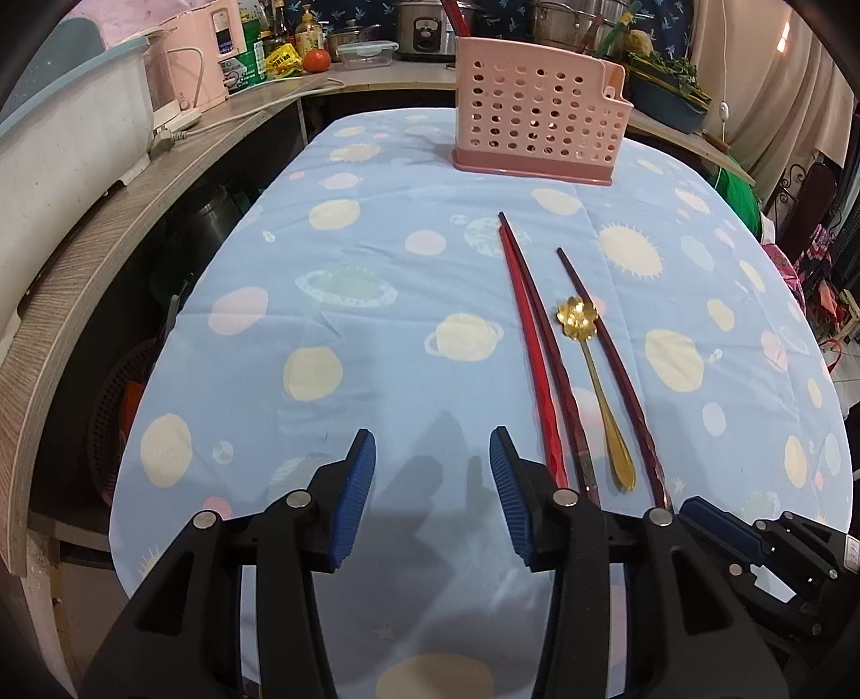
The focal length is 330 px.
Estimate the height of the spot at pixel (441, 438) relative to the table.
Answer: It's 0.0cm up.
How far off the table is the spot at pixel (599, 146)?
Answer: It's 4.6cm up.
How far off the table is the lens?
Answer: The camera is at 15.5cm.
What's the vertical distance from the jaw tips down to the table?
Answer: The drop is 2.7cm.
